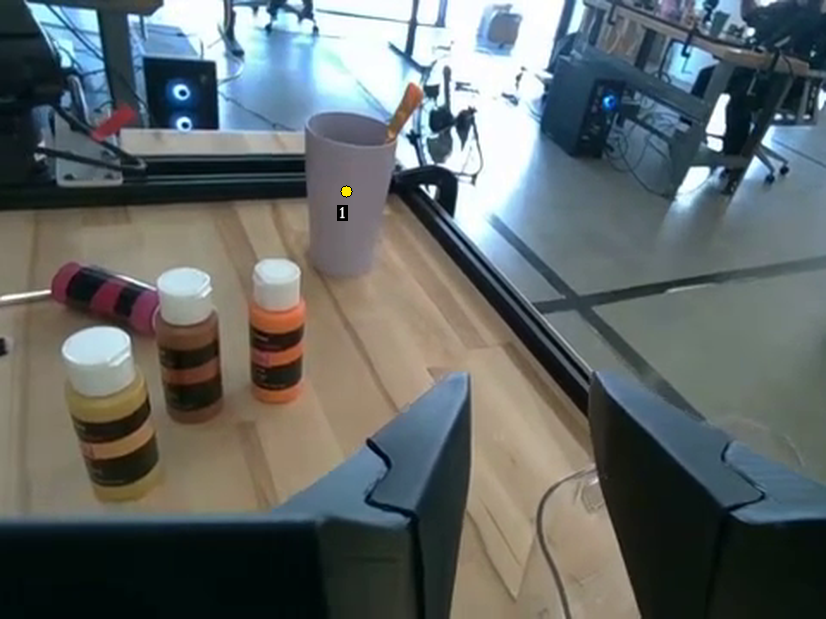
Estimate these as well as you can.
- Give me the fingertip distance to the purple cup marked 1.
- 39.5 cm
